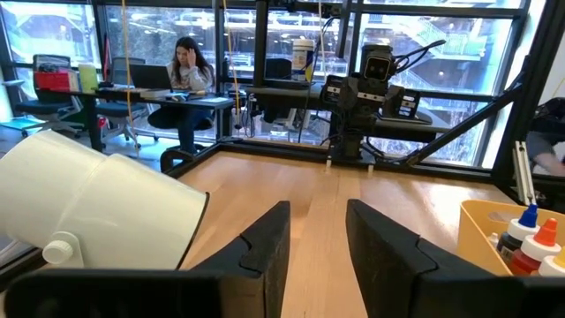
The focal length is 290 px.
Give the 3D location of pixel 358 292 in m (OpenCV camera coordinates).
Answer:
(0.088, 0.157, 0.340)

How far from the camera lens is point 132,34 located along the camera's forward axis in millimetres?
3428

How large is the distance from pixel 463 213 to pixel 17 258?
1.921ft

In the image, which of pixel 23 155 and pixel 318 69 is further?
pixel 318 69

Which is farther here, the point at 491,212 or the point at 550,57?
the point at 550,57

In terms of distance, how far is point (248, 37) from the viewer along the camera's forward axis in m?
3.219

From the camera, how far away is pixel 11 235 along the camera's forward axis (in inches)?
8.47

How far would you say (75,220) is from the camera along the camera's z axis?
0.699 ft

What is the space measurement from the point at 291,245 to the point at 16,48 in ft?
16.451

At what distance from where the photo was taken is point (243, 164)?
0.722 meters

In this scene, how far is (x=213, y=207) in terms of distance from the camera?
0.509 m

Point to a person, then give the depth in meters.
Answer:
(188,75), 2.539 meters

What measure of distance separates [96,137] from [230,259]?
3.336 metres

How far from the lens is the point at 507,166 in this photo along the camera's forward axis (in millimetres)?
669

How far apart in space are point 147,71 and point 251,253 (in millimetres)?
2527

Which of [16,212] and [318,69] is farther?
[318,69]

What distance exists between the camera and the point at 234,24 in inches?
126.93

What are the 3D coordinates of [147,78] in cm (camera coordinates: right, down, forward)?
(-108.1, -65.9, 223.8)
